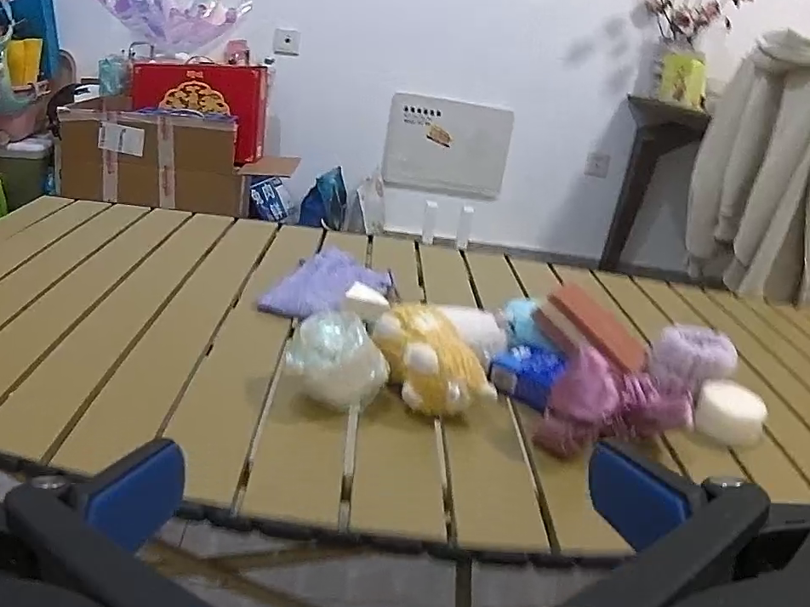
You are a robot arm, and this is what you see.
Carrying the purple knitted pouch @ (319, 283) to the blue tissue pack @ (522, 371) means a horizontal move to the right in the frame.
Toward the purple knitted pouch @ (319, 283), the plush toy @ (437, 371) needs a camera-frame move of 10.1 centimeters to the left, 6.2 centimeters up and 18.3 centimeters forward.
